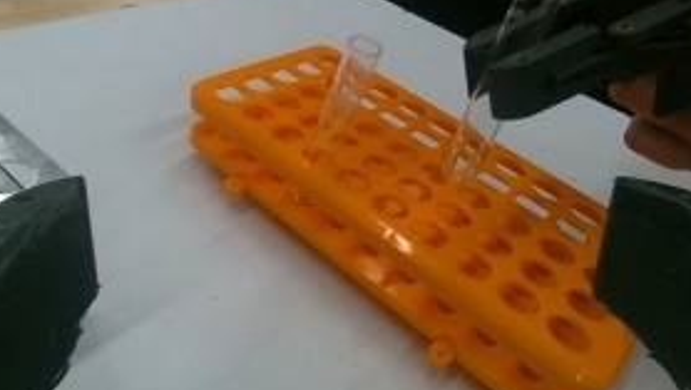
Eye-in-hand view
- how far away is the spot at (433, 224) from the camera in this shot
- Roughly 26 cm from the viewpoint.
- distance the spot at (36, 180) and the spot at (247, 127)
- They're about 12 cm apart.
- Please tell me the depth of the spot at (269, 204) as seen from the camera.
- It's 28 cm away.
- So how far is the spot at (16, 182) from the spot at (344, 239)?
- About 15 cm, straight-line.
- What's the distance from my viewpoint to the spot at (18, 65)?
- Its depth is about 35 cm.
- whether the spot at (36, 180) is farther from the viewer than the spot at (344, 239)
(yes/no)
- no
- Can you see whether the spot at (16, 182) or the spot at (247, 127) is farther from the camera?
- The spot at (247, 127) is the more distant one.
